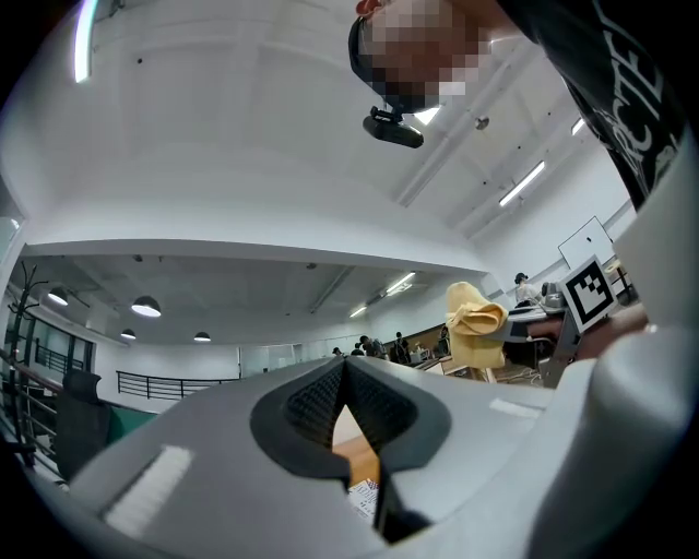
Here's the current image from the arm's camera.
The image puts pixel (322, 277) at a depth of 4.1 m.
Compared with pixel (406, 157), pixel (246, 335) is farther from the lens by 2.1 m.
Looking at pixel (430, 157) and pixel (445, 233), what sits nearer the lens is pixel (430, 157).
Pixel (236, 165) sits 1.4 m from the camera.
In camera coordinates, pixel (369, 177) has a depth of 2.5 m.
The direct distance between pixel (246, 335) and pixel (430, 157) works out to 6.2 m.
As the crow flies, pixel (369, 177) to pixel (236, 165) is 1.9 m.
